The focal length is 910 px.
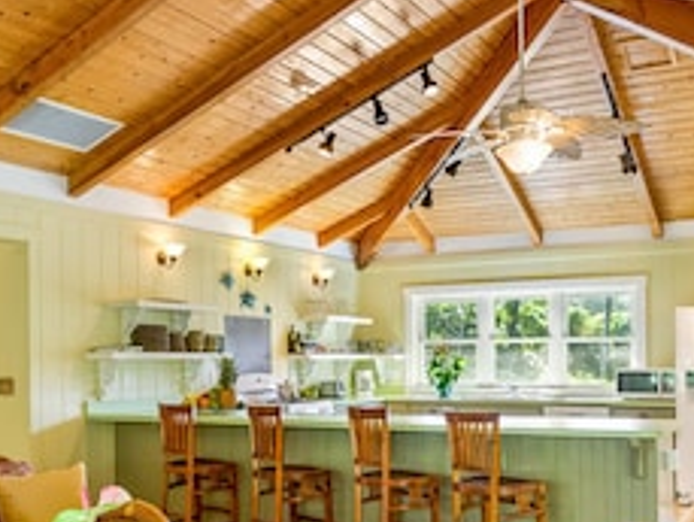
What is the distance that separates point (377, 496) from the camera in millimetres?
5408

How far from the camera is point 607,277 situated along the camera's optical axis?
30.6 feet

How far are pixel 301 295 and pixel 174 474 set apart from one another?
363 cm

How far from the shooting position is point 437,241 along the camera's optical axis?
1022 cm

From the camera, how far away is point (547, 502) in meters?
5.05

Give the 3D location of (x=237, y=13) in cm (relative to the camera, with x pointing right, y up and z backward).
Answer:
(-68, 148, -577)

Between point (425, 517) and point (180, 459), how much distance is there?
1.75 m

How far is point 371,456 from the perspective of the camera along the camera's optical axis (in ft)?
17.6

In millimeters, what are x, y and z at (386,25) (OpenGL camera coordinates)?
(252, 1542, -6374)

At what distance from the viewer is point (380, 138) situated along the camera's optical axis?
8.17m

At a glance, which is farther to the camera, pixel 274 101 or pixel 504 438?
pixel 274 101

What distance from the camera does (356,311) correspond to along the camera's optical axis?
10.5m

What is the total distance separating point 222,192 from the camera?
806 centimetres

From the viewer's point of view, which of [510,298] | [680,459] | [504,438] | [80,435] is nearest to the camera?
[504,438]

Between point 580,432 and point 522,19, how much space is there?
2.58 metres

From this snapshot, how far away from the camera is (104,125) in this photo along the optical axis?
6.43 metres

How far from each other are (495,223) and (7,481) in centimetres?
685

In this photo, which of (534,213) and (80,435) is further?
(534,213)

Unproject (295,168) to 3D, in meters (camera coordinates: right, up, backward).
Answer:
(-0.46, 0.77, -8.09)

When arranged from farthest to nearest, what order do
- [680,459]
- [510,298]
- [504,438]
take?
[510,298], [680,459], [504,438]

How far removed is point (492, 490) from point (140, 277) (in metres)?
3.70

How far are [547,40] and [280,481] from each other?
3658 mm

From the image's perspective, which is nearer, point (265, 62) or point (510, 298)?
point (265, 62)
